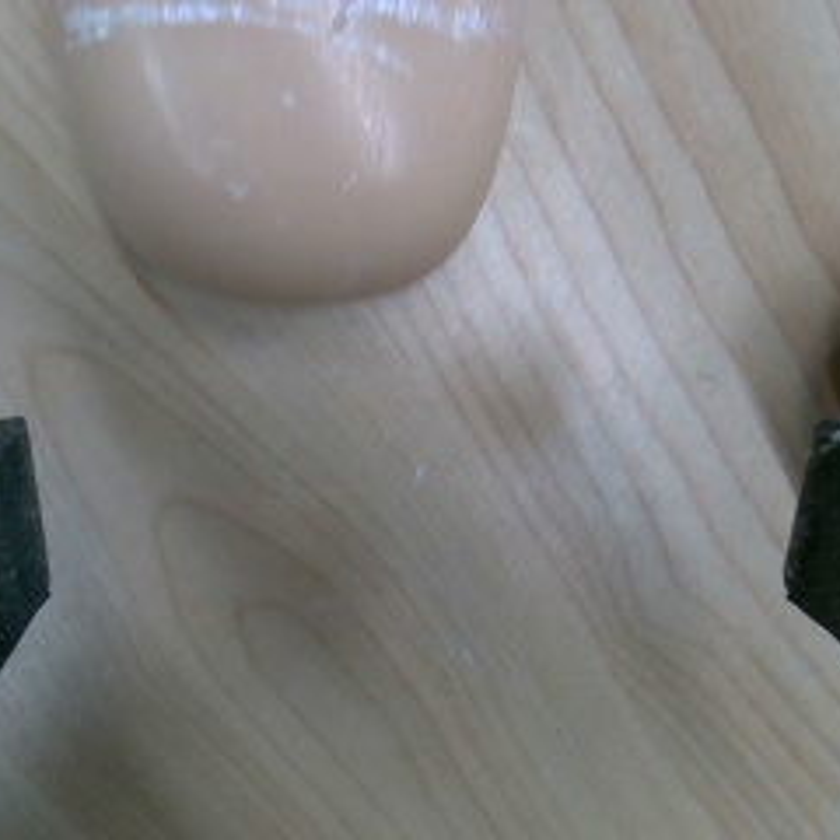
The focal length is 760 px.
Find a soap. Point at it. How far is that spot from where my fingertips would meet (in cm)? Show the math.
Where the fingertips would meet: pixel (433, 463), depth ≈ 11.2 cm
Soap: pixel (288, 148), depth ≈ 8.6 cm
Ahead = object depth - fingertip depth = 8.6 - 11.2 = -2.6 cm
Right of the fingertips ≈ -1.8 cm
Down from the fingertips ≈ -3.7 cm
Total distance = √(ahead² + right² + down²) = √((-2.6)² + (-1.8)² + (-3.7)²) = 4.9 cm
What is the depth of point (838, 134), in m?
0.12
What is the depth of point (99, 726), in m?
0.12
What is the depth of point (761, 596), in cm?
13.9
